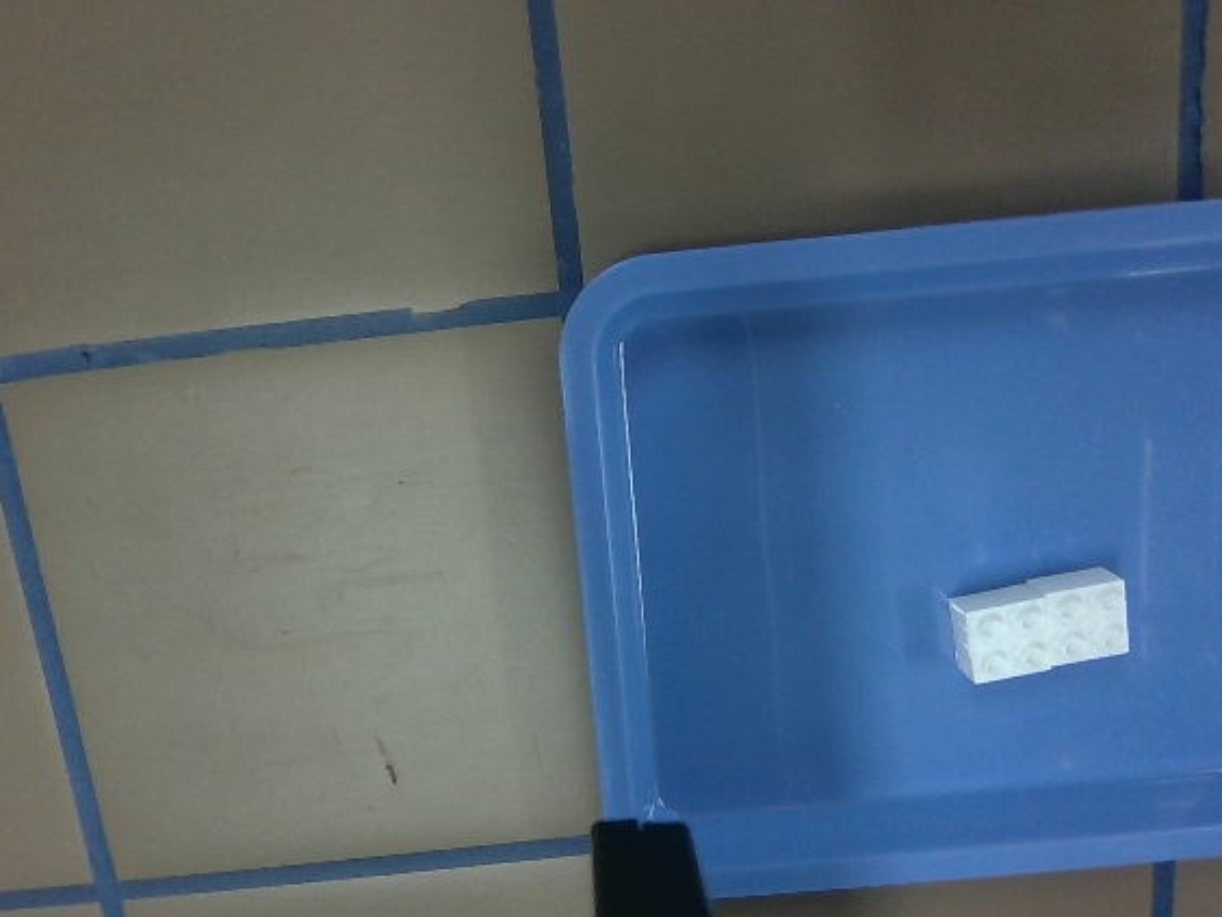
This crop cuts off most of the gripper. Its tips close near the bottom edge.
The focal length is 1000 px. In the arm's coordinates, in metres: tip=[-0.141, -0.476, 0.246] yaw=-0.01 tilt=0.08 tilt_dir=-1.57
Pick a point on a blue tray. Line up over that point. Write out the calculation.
Blue tray: at (830, 434)
Spot straight below the gripper: (595, 552)
Offset right in the picture ≈ 0.097 m
Offset up in the picture ≈ 0.041 m
Picture right, in the arm's axes = (cos(yaw), sin(yaw)) = (cos(-0.01), sin(-0.01)) = (1.000, -0.010)
Picture up, in the arm's axes = (-sin(yaw), cos(yaw)) = (0.010, 1.000)
Move = offset right · picture right + offset up · picture up = 0.097 · (1.000, -0.010) + 0.041 · (0.010, 1.000) = (0.097, 0.040) m
Goal = tip + move = (-0.141, -0.476) + (0.097, 0.040) = (-0.044, -0.436) m
Length of the move = √(0.097² + 0.040²) = 0.105 m
Already lined up (within 0.02 m)? 0.105 ≥ 0.02, so no
